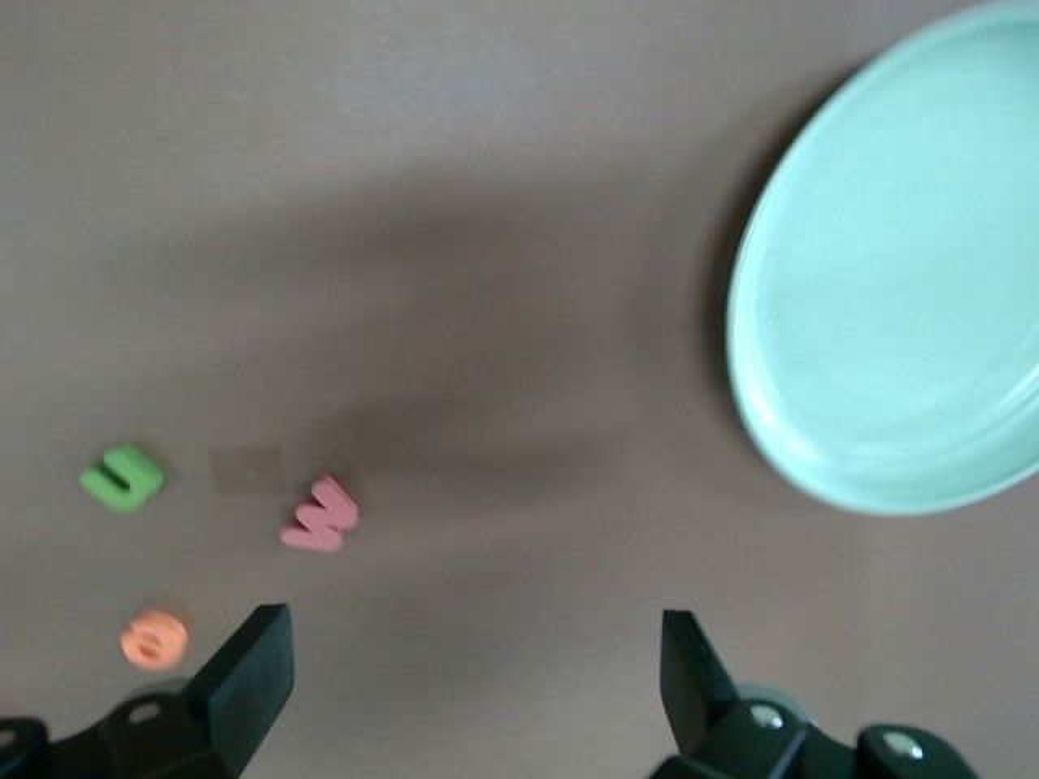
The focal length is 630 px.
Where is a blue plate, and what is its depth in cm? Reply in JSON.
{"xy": [885, 292], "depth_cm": 26.3}
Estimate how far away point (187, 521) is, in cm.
27.5
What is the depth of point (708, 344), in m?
0.27
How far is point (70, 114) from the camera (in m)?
0.21
